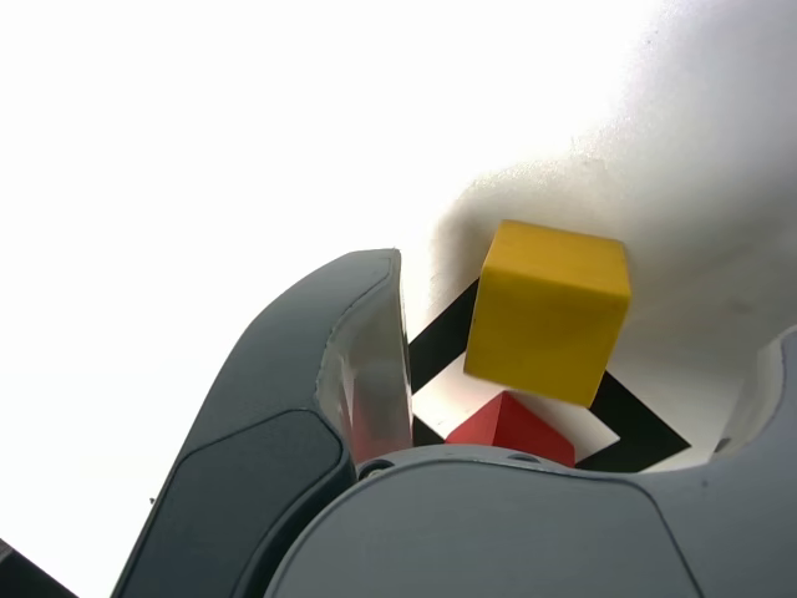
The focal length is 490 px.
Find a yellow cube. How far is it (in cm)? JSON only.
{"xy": [554, 289], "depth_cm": 13.3}
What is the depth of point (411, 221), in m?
0.18
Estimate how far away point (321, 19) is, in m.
0.16
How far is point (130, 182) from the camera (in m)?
0.21
